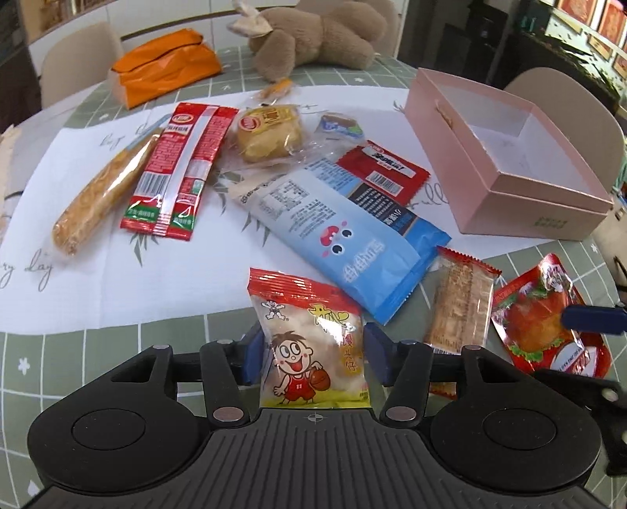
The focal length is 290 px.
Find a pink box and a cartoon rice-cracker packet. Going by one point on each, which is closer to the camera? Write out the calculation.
Pink box: at (510, 175), depth ≈ 16.4 cm
Cartoon rice-cracker packet: at (310, 322), depth ≈ 12.0 cm
Compare the depths: 12.0 < 16.4
Closer: cartoon rice-cracker packet
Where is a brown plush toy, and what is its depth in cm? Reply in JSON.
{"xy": [288, 38], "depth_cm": 31.5}
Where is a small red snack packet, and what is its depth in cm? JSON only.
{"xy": [388, 172], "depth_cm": 22.9}
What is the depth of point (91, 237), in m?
0.183
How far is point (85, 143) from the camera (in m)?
0.261
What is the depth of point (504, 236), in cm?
21.0
